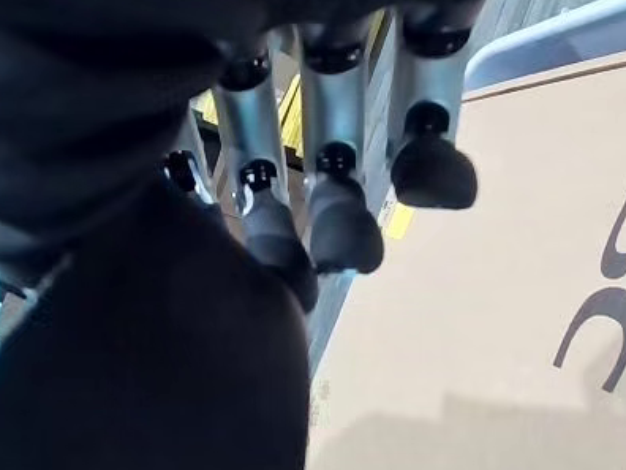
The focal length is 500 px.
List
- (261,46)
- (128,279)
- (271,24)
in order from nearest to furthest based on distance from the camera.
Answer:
(128,279), (271,24), (261,46)

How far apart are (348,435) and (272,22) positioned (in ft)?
1.344

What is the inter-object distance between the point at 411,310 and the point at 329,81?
1.080 ft

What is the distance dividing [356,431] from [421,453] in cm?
8.3

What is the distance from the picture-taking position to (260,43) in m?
0.111

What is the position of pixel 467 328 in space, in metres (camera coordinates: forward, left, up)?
(0.370, -0.106, -0.067)

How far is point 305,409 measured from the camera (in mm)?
84

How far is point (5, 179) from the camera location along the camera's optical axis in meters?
0.052

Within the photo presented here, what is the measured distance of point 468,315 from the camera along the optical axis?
0.373 meters

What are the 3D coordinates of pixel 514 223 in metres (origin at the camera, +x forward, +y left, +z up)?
(0.376, -0.136, 0.006)

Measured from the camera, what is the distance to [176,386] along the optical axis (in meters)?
0.066

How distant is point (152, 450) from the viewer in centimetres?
6.1

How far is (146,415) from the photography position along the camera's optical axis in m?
0.062

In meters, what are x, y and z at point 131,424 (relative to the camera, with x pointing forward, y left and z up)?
(0.061, 0.023, -0.025)

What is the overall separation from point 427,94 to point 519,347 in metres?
0.247

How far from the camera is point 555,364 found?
0.995ft

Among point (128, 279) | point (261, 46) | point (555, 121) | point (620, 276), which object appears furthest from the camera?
point (555, 121)

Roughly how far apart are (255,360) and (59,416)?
0.103ft

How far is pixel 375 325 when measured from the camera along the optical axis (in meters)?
0.465

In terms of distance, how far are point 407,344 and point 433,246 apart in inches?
3.32

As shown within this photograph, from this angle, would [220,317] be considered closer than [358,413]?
Yes

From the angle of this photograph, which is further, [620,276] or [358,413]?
[358,413]

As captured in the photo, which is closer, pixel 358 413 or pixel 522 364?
pixel 522 364
